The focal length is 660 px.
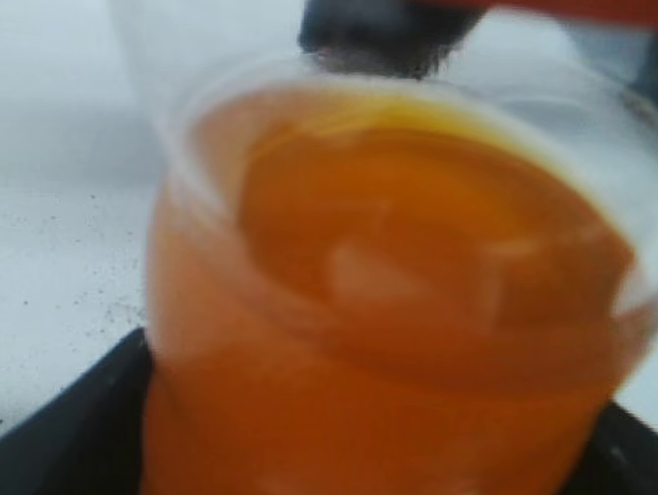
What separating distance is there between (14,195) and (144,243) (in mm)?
45

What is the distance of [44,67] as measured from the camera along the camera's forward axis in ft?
0.854

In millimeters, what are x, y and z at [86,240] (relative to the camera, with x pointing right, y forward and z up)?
(-68, 186, 2)

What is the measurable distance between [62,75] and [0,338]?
5.43 inches

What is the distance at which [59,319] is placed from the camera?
162 millimetres

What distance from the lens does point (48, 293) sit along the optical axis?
0.554 feet

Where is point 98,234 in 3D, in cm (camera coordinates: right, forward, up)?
(-6.6, 18.8, 0.4)

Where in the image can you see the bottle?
(400, 307)

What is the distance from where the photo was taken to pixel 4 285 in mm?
169

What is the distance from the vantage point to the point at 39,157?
21.3 centimetres

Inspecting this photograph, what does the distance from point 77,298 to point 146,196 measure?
47 millimetres

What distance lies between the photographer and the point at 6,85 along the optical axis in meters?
0.246

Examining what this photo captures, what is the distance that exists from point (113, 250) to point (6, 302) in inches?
1.20

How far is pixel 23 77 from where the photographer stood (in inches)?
9.94

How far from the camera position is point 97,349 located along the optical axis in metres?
0.157
